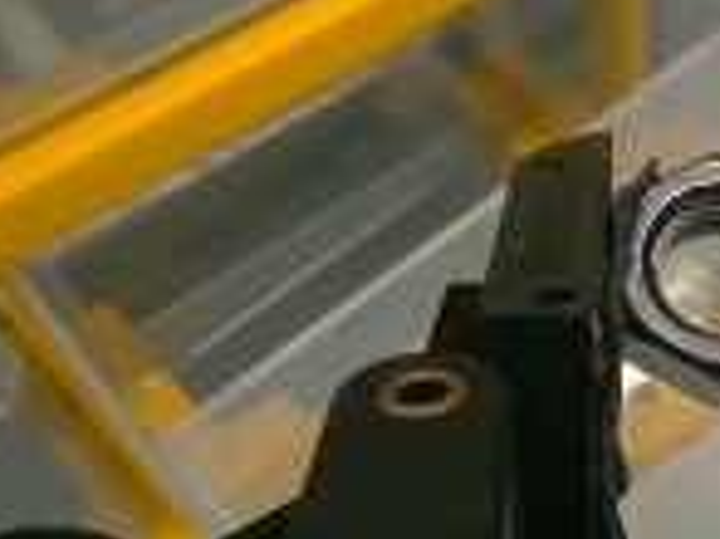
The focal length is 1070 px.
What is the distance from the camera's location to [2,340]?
0.166 metres

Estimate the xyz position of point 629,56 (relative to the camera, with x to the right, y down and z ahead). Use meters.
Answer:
(0.055, -0.044, 0.210)

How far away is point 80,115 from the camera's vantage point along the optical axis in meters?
0.160

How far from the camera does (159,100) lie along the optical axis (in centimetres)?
16.0

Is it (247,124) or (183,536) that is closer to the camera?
(247,124)

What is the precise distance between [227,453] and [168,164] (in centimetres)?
4.2

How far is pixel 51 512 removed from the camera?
20.1 centimetres

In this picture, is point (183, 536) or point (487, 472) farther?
point (183, 536)

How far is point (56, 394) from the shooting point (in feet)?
0.606

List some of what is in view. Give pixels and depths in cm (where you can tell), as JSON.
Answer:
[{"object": "open drawer", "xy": [394, 316], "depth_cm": 16.7}, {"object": "steel hex nut", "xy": [712, 271]}]

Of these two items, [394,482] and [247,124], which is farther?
[247,124]

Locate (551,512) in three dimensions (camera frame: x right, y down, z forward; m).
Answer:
(0.015, 0.018, 0.081)

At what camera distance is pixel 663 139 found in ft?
0.576

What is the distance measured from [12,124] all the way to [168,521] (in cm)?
9.4

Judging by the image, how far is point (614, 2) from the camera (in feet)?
0.659

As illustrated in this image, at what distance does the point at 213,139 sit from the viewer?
0.165m

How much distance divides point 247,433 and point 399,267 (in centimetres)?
3.2

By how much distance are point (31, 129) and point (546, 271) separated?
0.317ft
